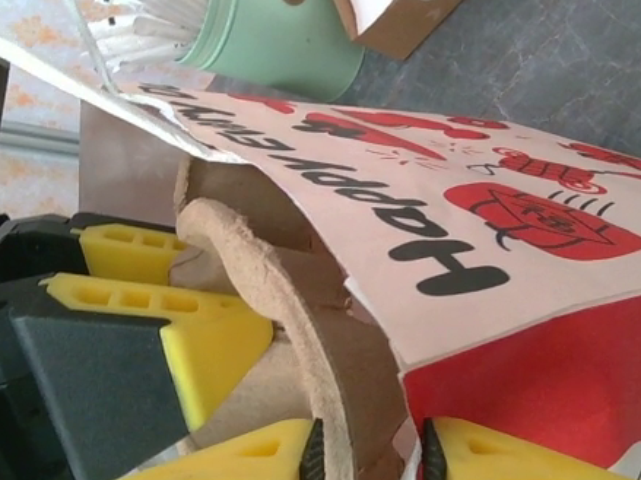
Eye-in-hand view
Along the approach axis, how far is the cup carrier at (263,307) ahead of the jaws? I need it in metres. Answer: 0.04 m or so.
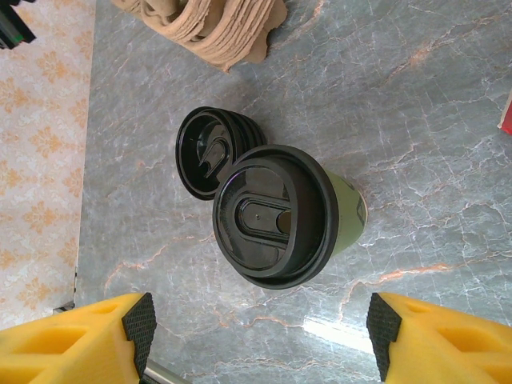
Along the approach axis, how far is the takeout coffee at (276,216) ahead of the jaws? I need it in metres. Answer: 0.09 m or so.
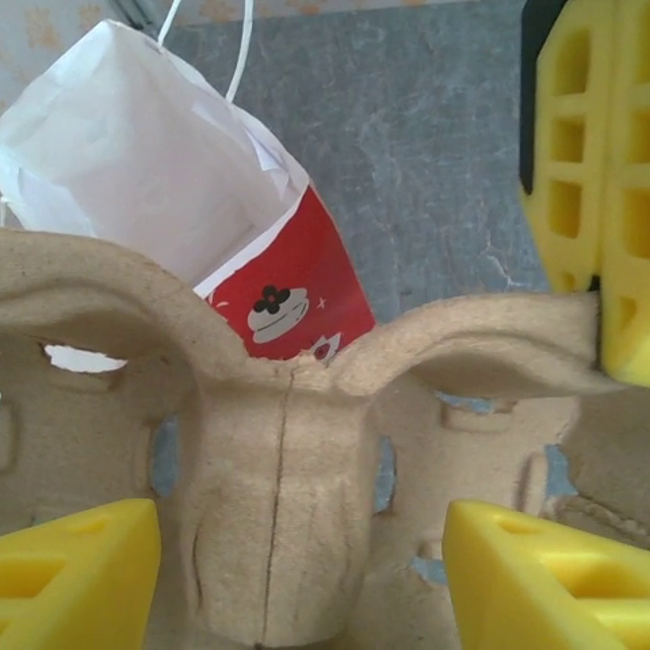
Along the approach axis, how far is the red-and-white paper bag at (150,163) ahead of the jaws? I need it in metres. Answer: 0.39 m or so.
